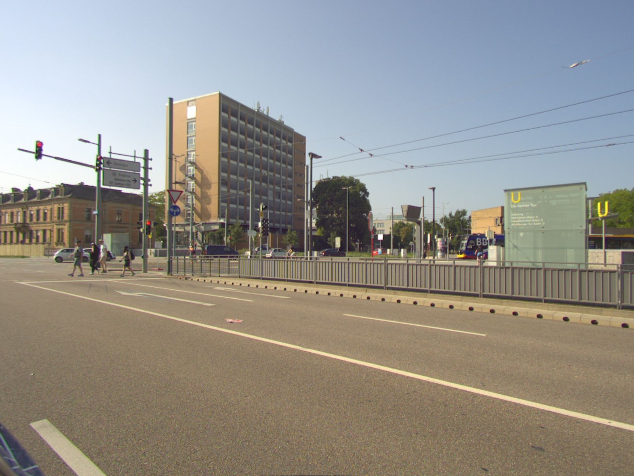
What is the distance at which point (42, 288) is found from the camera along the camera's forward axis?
1301cm

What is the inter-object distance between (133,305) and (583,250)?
18.8 meters

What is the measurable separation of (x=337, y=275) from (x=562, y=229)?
39.9 feet

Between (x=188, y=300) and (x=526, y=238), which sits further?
(x=526, y=238)

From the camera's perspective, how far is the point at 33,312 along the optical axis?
843 cm

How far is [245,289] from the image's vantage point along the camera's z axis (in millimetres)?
14557

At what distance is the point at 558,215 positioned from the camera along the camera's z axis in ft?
61.6

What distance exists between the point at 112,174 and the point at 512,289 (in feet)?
66.1

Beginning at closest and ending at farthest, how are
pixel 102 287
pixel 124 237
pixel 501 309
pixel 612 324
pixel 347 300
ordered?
pixel 612 324 < pixel 501 309 < pixel 347 300 < pixel 102 287 < pixel 124 237

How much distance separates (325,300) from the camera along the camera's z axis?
38.0 ft

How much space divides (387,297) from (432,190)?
40.4 feet

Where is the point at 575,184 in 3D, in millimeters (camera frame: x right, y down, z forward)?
(11905, -2405, 18363)

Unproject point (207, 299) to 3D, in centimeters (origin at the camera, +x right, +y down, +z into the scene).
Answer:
(-308, 168, 1111)

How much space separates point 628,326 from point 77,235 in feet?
284

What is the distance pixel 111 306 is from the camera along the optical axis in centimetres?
909

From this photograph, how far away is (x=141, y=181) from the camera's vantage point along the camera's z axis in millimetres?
22498

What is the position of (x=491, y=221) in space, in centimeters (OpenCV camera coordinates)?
(2717, -254, 6190)

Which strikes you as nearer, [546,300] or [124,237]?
[546,300]

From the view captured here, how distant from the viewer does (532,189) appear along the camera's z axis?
19370 mm

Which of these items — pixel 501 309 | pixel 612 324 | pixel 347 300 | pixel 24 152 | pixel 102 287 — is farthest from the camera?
pixel 24 152

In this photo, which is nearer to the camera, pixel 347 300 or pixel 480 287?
pixel 480 287

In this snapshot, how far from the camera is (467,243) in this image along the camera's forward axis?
52300mm

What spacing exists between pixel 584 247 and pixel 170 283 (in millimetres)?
18858
